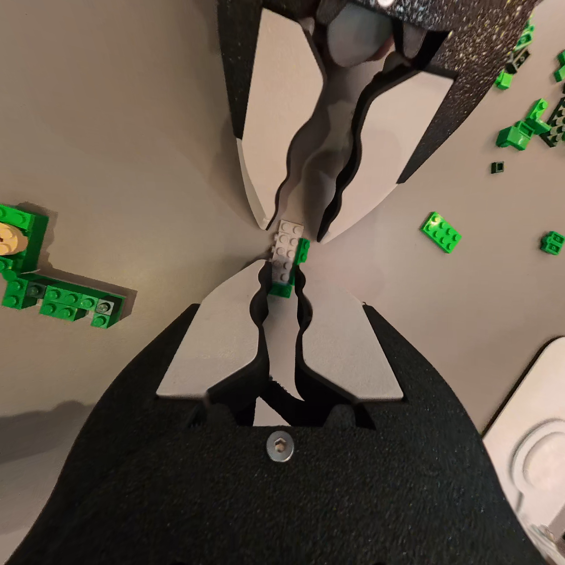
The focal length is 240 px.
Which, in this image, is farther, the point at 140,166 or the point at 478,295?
the point at 478,295

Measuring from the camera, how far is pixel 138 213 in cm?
14.0

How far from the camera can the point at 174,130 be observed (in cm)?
13.6

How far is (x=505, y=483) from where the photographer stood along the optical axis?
0.793 ft

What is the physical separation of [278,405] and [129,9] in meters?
0.25

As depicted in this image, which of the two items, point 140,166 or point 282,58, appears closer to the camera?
point 282,58

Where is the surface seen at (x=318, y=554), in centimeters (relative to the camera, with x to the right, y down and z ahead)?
(0.6, 4.3, 3.7)

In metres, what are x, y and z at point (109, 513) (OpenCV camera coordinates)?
(-0.030, 0.039, 0.041)

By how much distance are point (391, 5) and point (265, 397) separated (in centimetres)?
20.2

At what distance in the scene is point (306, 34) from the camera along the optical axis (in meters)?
0.08

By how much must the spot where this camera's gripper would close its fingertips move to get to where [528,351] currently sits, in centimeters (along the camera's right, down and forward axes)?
(23.2, 7.5, 8.0)

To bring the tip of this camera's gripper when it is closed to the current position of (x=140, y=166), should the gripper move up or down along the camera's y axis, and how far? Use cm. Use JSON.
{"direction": "up", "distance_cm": 5.7}

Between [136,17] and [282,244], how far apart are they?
0.460 feet

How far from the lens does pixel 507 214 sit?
19.2 centimetres

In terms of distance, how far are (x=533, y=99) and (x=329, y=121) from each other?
16.4 cm

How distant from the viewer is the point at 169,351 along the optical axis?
0.07 meters

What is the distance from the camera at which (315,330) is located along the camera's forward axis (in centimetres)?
8.3

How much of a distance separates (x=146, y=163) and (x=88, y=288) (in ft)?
0.26

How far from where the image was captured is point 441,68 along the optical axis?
8.2cm

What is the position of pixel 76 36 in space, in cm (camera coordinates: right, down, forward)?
(-10.5, -12.5, 12.0)

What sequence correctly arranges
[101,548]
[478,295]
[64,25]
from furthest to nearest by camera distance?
1. [478,295]
2. [64,25]
3. [101,548]

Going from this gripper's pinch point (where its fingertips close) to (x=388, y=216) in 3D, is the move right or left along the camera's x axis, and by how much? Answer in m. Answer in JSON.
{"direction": "right", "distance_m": 0.077}

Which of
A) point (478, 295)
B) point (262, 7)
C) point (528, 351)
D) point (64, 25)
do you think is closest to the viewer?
point (262, 7)

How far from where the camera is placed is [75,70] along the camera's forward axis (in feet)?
0.40

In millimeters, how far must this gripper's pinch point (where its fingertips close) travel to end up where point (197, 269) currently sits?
56

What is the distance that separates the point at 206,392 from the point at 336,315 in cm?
5.1
